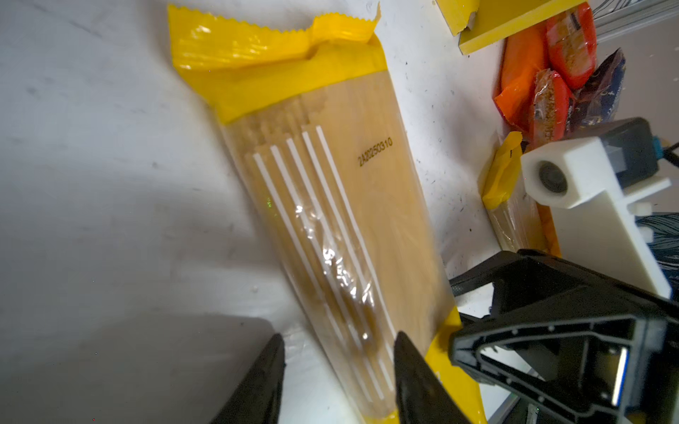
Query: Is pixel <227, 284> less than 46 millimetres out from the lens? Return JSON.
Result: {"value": false}
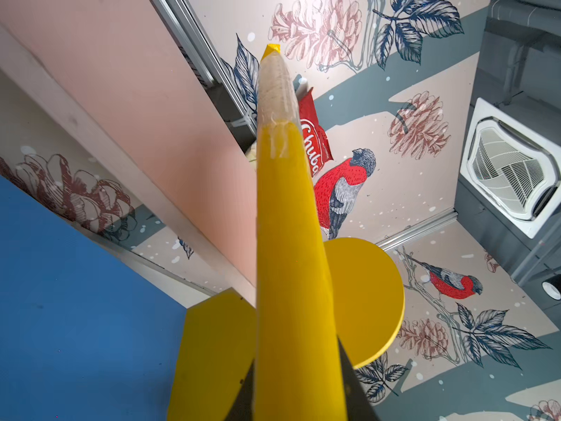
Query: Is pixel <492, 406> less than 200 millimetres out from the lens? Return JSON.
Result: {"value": false}
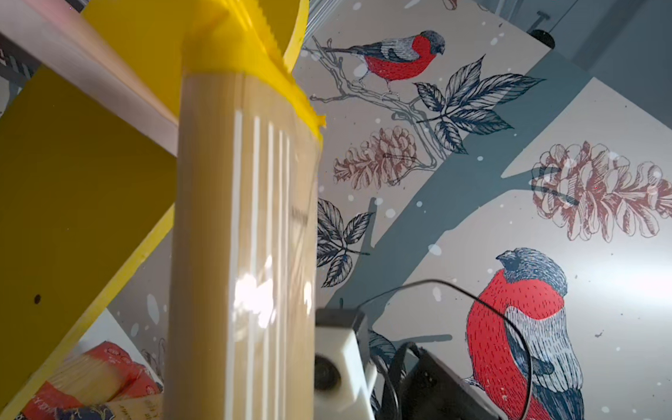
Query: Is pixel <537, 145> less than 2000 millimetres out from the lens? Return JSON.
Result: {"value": true}
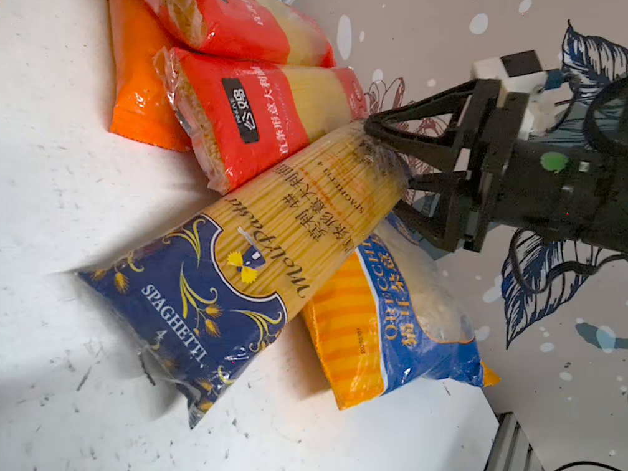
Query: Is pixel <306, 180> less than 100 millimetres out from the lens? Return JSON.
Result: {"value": false}
